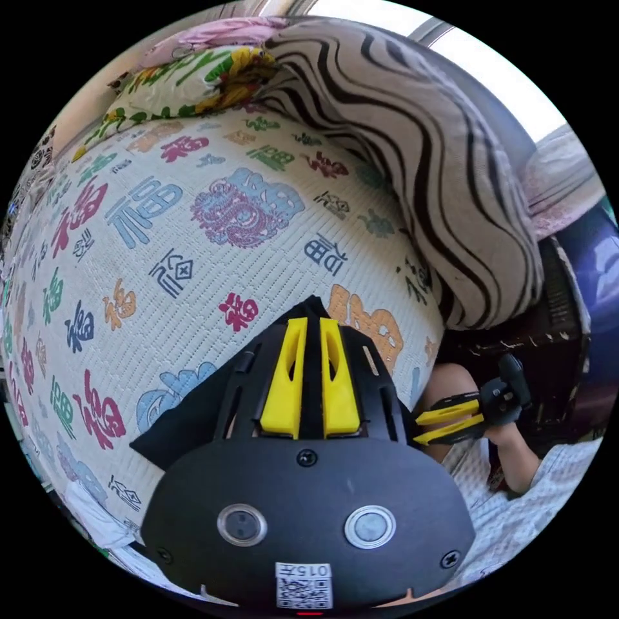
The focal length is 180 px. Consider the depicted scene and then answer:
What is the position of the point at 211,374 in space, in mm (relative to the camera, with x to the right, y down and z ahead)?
(-98, 56, 152)

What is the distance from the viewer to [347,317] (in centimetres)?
21.9

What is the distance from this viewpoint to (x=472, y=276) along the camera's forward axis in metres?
0.248

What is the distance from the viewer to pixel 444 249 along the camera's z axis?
0.272 m

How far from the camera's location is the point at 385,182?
34.7 cm

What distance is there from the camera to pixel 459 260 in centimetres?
25.4

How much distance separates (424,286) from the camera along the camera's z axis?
0.296 metres

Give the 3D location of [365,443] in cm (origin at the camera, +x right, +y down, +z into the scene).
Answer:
(1.7, 4.3, 4.9)

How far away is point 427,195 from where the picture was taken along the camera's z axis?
0.227 metres

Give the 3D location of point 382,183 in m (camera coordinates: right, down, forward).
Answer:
(0.165, -0.314, 0.343)

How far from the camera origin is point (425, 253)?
31.7 centimetres

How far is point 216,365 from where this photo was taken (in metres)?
0.155
